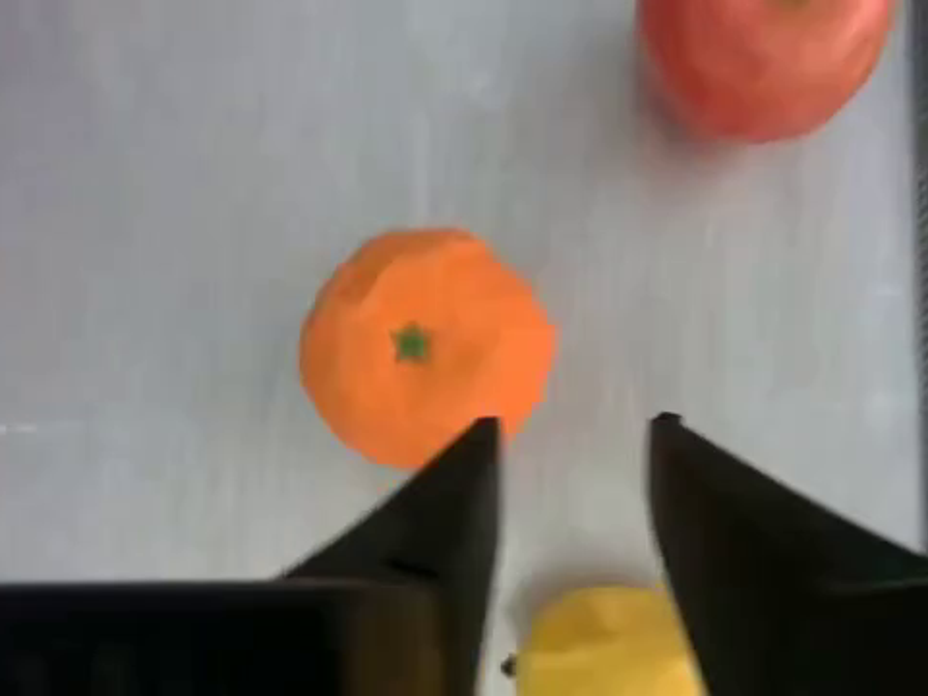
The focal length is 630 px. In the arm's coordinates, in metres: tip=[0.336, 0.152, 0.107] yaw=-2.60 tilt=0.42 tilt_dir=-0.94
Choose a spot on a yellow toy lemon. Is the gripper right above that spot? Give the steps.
Yellow toy lemon: at (608, 644)
Going straight down, the gripper lands at: (571, 415)
Error right in the image ≈ 0.009 m
Error up in the image ≈ -0.063 m
Image right, in the arm's axes = (cos(yaw), sin(yaw)) = (cos(-2.60), sin(-2.60)) = (-0.857, -0.516)
Image up, in the arm's axes = (-sin(yaw), cos(yaw)) = (0.516, -0.857)
Move = error right × image right + error up × image up = 0.009 × (-0.857, -0.516) + (-0.063) × (0.516, -0.857) = (-0.040, 0.049) m
Goal = tip + move = (0.336, 0.152) + (-0.040, 0.049) = (0.296, 0.201) m
Length of the move = √((-0.040)² + 0.049²) = 0.063 m
Lined up (within 0.02 m)? 0.063 ≥ 0.02, so no
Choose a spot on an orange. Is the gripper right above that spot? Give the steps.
Orange: at (426, 345)
Going straight down, the gripper lands at: (571, 415)
Error right in the image ≈ -0.039 m
Error up in the image ≈ 0.021 m
Image right, in the arm's axes = (cos(yaw), sin(yaw)) = (cos(-2.60), sin(-2.60)) = (-0.857, -0.516)
Image up, in the arm's axes = (-sin(yaw), cos(yaw)) = (0.516, -0.857)
Move = error right × image right + error up × image up = -0.039 × (-0.857, -0.516) + 0.021 × (0.516, -0.857) = (0.044, 0.002) m
Goal = tip + move = (0.336, 0.152) + (0.044, 0.002) = (0.380, 0.154) m
Length of the move = √(0.044² + 0.002²) = 0.044 m
Lined up (within 0.02 m)? 0.044 ≥ 0.02, so no
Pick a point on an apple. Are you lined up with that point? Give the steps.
Apple: at (764, 60)
Going straight down, the gripper lands at: (571, 415)
Error right in the image ≈ 0.051 m
Error up in the image ≈ 0.098 m
Image right, in the arm's axes = (cos(yaw), sin(yaw)) = (cos(-2.60), sin(-2.60)) = (-0.857, -0.516)
Image up, in the arm's axes = (-sin(yaw), cos(yaw)) = (0.516, -0.857)
Move = error right × image right + error up × image up = 0.051 × (-0.857, -0.516) + 0.098 × (0.516, -0.857) = (0.007, -0.110) m
Goal = tip + move = (0.336, 0.152) + (0.007, -0.110) = (0.343, 0.042) m
Length of the move = √(0.007² + (-0.110)²) = 0.110 m
Lined up (within 0.02 m)? 0.110 ≥ 0.02, so no
